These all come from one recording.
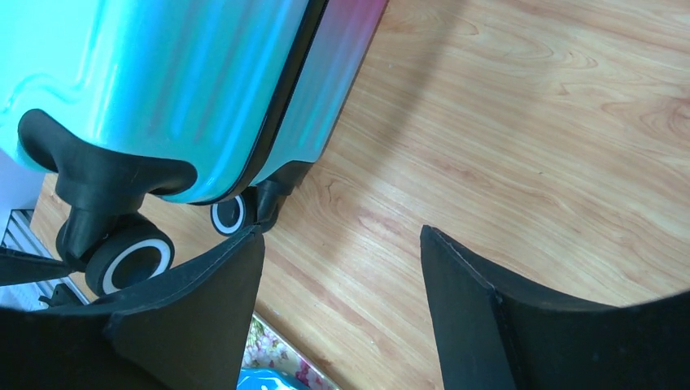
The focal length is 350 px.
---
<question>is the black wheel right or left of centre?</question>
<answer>left</answer>
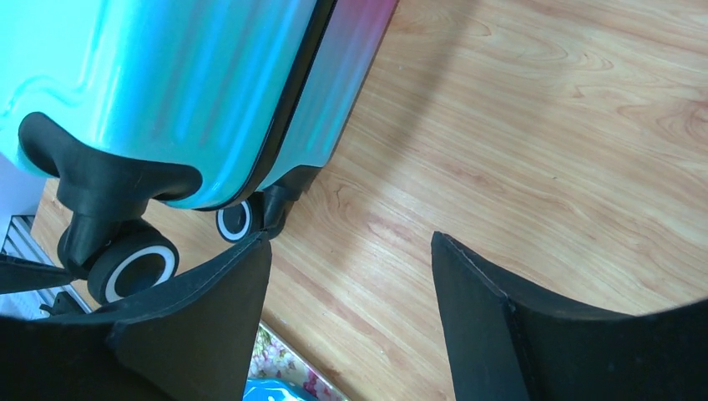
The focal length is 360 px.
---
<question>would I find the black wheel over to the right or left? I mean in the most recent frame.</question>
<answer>left</answer>
